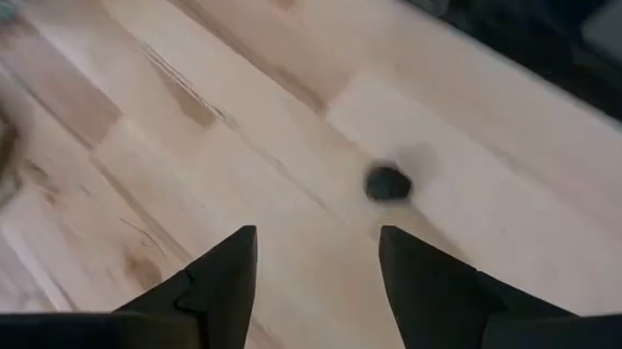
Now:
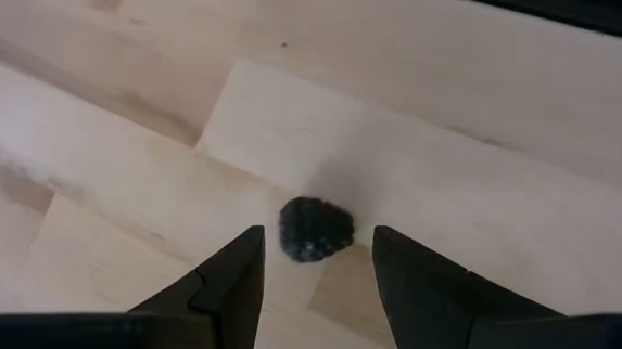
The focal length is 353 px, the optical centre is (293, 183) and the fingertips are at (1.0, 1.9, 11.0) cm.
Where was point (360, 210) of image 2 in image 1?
[417, 183]
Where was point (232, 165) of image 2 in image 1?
[341, 132]
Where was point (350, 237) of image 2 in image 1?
[407, 195]
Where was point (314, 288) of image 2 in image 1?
[375, 222]
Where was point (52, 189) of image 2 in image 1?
[216, 114]
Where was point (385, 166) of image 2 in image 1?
[440, 161]
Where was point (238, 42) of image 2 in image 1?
[366, 57]
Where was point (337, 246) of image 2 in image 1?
[400, 195]
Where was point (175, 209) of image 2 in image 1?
[296, 150]
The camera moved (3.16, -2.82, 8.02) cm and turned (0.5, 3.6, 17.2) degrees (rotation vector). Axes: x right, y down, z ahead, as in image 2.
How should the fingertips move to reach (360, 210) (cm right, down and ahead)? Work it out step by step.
Same point in image 1: (417, 183)
Lens distortion: small
With the camera's turn undone = (417, 183) rotated by (-0.5, -3.6, -17.2) degrees = (388, 153)
Disparity in y = 153 - 210 = -57 px
Pixels from centre = 153 - 183 = -30 px
Depth = (focal length · move down - pixels from centre · move ahead) / disparity = (353 · (-2.82) - (-30) · 8.02) / (-57) = (-995.46 - (-240.6)) / (-57) = -754.86 / (-57) = 13.2 cm
Right of the camera = (x - centre x) · depth / focal length = (360 - 293) · 13.2 / 353 = 2.5 cm
Down from the camera = (y - centre y) · depth / focal length = (210 - 183) · 13.2 / 353 = 1.0 cm
From the fingertips = (right, down, depth) - fingertips = (2.5, 1.0, 13.2) - (1.0, 1.9, 11.0) = (1.5, -0.9, 2.2) cm
Would closing now pinch that exact spot? no
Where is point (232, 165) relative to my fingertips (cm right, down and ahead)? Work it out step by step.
Same point in image 1: (341, 132)
Lens distortion: small
With the camera's turn undone = (341, 132) rotated by (-0.5, -3.6, -17.2) degrees = (302, 127)
Disparity in x = 302 - 232 = 70 px
Pixels from centre = 302 - 293 = 9 px
Depth = (focal length · move right - pixels from centre · move ahead) / disparity = (353 · 3.16 - 9 · 8.02) / 70 = (1115.48 - 72.18) / 70 = 1043.3 / 70 = 14.9 cm
Right of the camera = (x - centre x) · depth / focal length = (232 - 293) · 14.9 / 353 = -2.6 cm
Down from the camera = (y - centre y) · depth / focal length = (165 - 183) · 14.9 / 353 = -0.8 cm
From the fingertips = (right, down, depth) - fingertips = (-2.6, -0.8, 14.9) - (1.0, 1.9, 11.0) = (-3.6, -2.7, 3.9) cm
Would closing now pinch that exact spot? no
